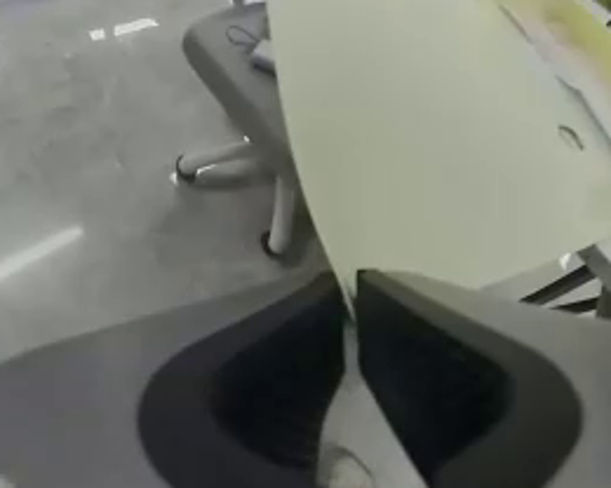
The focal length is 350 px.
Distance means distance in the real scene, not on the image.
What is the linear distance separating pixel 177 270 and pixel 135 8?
1.051 meters

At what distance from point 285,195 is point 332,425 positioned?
55.5 centimetres

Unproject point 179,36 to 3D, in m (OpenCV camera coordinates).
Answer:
(-0.496, -0.736, 1.118)

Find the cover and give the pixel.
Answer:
(435, 120)

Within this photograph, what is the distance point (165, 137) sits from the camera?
3.155 feet

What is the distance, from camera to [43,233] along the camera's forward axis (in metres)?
0.778

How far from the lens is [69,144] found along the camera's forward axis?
0.861 meters

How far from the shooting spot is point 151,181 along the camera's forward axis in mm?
906

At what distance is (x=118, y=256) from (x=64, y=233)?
146 mm

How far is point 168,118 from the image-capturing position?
38.82 inches

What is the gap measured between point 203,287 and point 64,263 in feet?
1.063

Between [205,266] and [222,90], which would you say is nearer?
[222,90]

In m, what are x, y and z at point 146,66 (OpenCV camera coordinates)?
(-0.552, -0.552, 1.025)

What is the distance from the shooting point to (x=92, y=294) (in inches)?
30.59

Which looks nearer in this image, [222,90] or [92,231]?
[222,90]

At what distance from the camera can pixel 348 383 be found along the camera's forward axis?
0.901 m

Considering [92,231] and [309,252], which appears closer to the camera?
[92,231]

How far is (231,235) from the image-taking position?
3.032 ft
